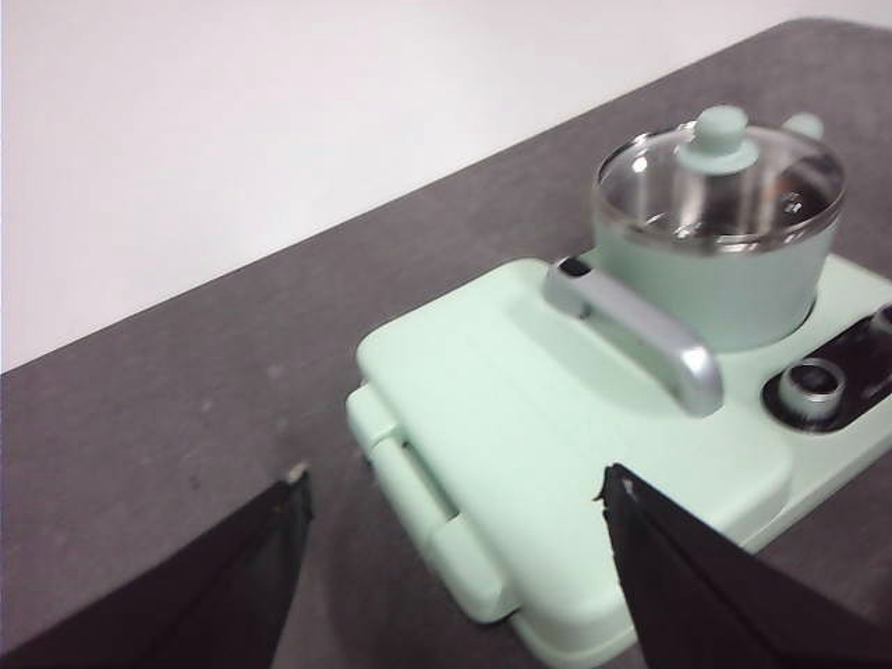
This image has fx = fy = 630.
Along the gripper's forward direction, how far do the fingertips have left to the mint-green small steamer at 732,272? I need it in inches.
10.4 inches.
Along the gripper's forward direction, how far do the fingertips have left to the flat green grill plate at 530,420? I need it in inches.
9.1 inches.
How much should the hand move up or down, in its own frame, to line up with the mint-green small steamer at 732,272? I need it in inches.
Down 1.1 inches.
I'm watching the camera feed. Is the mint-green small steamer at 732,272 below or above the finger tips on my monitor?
Above.
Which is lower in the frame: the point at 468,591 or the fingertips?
The point at 468,591.
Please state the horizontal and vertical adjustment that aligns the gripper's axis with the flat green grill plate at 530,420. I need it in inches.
Right 1.7 inches / down 4.3 inches.
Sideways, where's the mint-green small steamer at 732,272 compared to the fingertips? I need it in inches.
Right 6.5 inches.
